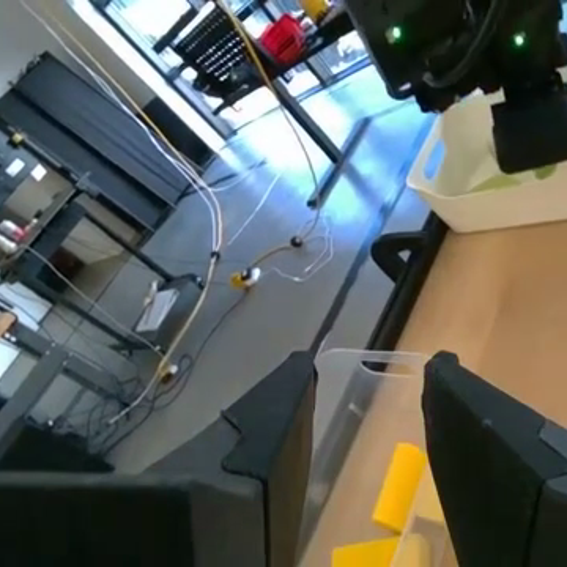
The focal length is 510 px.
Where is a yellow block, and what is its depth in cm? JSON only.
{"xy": [407, 465], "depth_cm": 39.5}
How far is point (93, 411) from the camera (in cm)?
303.2
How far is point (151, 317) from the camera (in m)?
3.46
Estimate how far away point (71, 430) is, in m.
3.01
